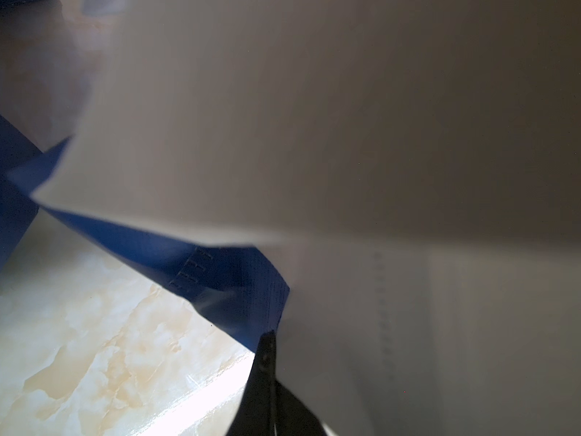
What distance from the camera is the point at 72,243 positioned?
18.5 cm

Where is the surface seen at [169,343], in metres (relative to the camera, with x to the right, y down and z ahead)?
(-0.107, 0.103, 0.210)

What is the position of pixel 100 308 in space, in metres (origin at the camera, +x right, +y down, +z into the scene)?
(-0.155, 0.069, 0.189)

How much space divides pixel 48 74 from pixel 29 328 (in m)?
0.194

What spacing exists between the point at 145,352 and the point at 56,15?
0.955 feet

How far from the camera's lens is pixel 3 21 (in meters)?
0.178

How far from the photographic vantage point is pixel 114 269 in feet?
0.645

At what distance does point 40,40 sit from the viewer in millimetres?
189

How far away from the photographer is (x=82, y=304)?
18.4 centimetres

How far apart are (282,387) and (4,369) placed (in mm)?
224

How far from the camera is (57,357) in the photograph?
0.173m

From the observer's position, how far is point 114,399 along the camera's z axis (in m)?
0.187

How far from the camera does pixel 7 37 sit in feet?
0.586

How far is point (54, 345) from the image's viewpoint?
0.568 ft

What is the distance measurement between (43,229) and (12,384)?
0.339 feet

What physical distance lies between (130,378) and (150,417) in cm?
3.4

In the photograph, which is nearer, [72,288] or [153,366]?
[72,288]

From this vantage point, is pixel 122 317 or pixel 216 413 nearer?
pixel 122 317

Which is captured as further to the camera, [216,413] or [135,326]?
[216,413]

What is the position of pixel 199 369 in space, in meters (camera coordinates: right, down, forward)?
(-0.083, 0.128, 0.219)

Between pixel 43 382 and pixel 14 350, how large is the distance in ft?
0.099
